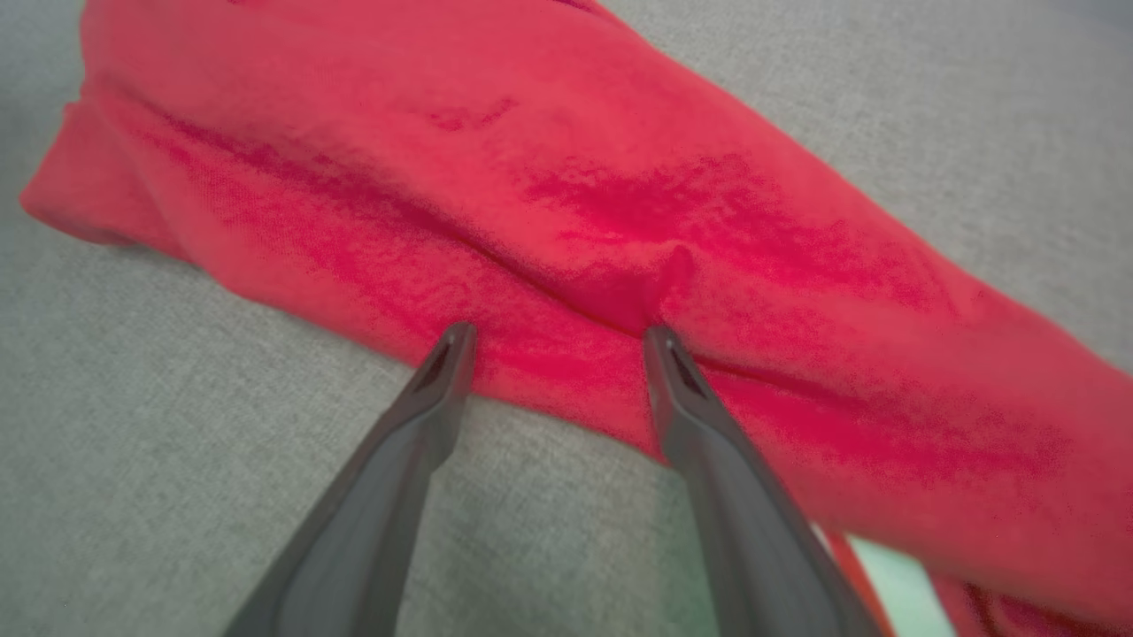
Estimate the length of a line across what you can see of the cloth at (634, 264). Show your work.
Physical size ≈ 9.0 cm
Edge pixels: (564, 419), (715, 85)
Size in the image = √((715 − 564)² + (419 − 85)²) = 367 px
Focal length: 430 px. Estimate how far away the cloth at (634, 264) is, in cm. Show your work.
Depth = focal length × physical size ÷ size in the image = 430 × 9.0 ÷ 367 = 10.5 cm
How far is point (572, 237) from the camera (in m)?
0.103
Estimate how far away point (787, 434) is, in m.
0.093
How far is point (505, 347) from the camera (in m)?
0.107
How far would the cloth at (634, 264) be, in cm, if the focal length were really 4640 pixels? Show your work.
Depth = focal length × physical size ÷ size in the image = 4640 × 9.0 ÷ 367 = 113.8 cm
